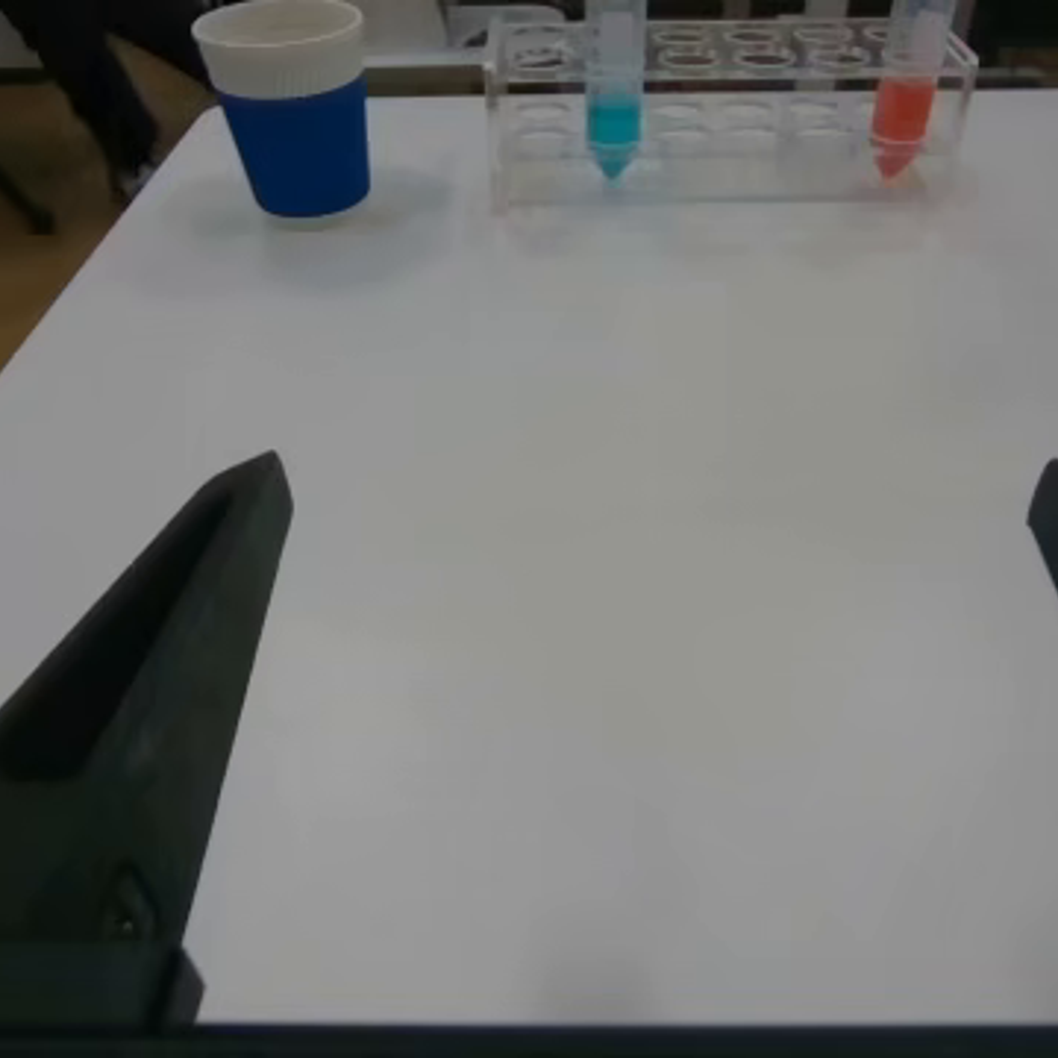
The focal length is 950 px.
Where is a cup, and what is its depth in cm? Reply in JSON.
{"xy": [280, 45], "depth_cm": 41.8}
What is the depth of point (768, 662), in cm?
28.5
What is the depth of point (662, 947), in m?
0.225
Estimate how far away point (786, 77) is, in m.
0.514
